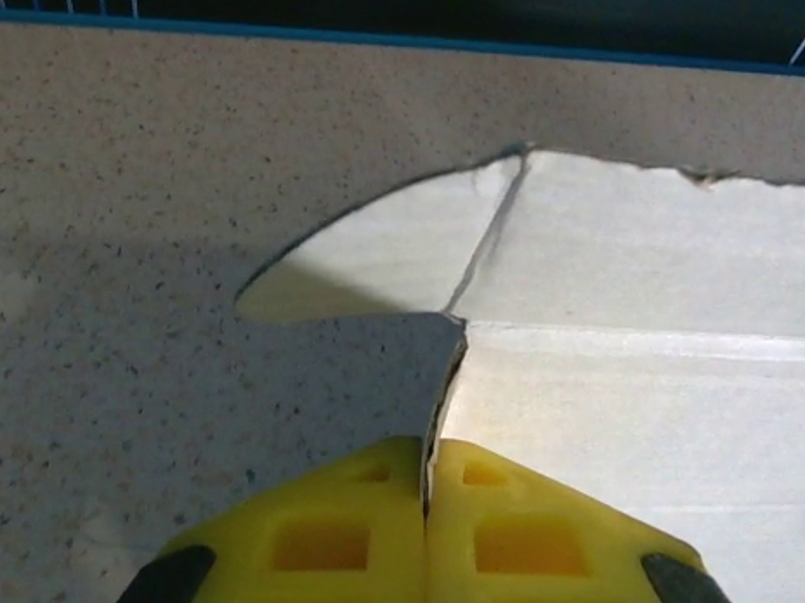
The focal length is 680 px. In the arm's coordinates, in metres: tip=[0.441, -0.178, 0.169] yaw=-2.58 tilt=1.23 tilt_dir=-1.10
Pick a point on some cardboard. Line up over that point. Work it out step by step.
Cardboard: pixel (731, 356)
Spot straight below the gripper: below the image
Offset right in the image ~ 0.040 m
Offset up in the image ~ 0.015 m
Image right, in the arm's axes = (cos(yaw), sin(yaw)) = (cos(-2.58), sin(-2.58)) = (-0.846, -0.533)
Image up, in the arm's axes = (-sin(yaw), cos(yaw)) = (0.533, -0.846)
Move = offset right * image right + offset up * image up = 0.040 * (-0.846, -0.533) + 0.015 * (0.533, -0.846) = (-0.026, -0.034) m
New position = tip + move = (0.441, -0.178) + (-0.026, -0.034) = (0.415, -0.212) m
Distance to move = sqrt((-0.026)**2 + (-0.034)**2) = 0.043 m
Lined up before moving (within 0.02 m)? 0.043 >= 0.02, so no
